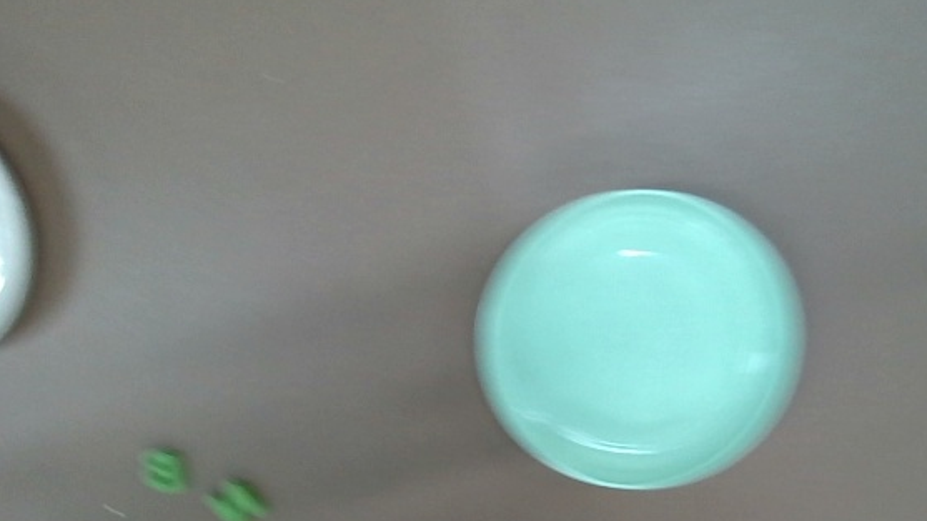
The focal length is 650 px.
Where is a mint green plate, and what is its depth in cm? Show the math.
Position in the image: (639, 328)
Edges: (476, 339), (803, 339)
Size in pixels = 803 - 476 = 327 px
Actual size ~ 21.4 cm
Depth = focal length * actual size / size in pixels = 650 * 21.4 / 327 = 42.5 cm
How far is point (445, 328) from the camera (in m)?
0.446
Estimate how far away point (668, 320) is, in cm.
42.8
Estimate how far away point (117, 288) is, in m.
0.458
